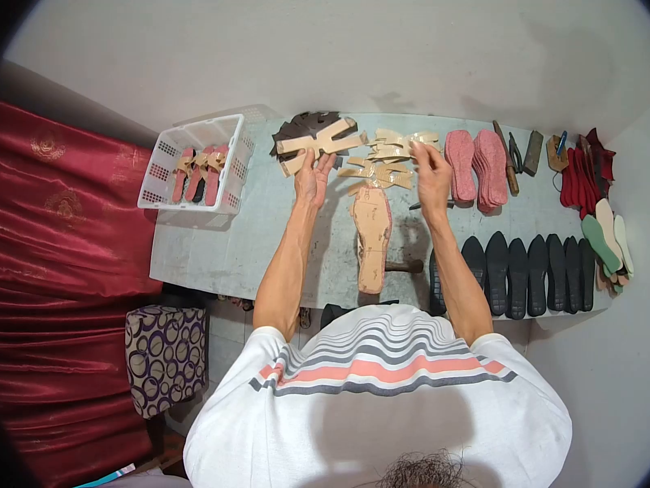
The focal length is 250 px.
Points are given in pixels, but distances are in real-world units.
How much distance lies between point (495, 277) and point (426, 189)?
0.421 metres

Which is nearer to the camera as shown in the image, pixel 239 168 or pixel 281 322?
pixel 281 322

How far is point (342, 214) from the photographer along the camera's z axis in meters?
0.772

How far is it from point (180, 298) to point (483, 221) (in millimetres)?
1998

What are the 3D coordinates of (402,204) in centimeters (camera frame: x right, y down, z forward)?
(23.3, -12.0, 72.6)

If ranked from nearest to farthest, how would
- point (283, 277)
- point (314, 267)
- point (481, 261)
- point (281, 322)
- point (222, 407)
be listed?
point (222, 407) → point (281, 322) → point (283, 277) → point (481, 261) → point (314, 267)

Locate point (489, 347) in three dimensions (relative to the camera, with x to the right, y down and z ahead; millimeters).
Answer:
(239, 154, 286)

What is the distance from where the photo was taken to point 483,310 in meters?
0.353

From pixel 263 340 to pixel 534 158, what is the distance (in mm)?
936

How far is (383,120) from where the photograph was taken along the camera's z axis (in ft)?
2.573

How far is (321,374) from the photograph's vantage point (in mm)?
236

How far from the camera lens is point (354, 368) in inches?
8.94

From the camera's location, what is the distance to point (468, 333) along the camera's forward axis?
0.360 m

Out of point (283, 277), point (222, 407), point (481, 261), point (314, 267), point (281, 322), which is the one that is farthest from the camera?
point (314, 267)

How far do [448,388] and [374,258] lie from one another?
38.0 cm

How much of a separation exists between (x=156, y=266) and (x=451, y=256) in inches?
42.61

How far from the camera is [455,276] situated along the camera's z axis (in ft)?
1.245

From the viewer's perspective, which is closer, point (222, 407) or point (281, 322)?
point (222, 407)

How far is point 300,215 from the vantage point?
19.29 inches

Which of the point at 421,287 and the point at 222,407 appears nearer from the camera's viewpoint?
the point at 222,407

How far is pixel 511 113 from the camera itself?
1.992ft

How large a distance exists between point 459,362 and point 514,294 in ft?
1.730

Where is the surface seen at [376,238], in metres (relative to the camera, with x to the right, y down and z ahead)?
(0.113, -0.011, 0.543)
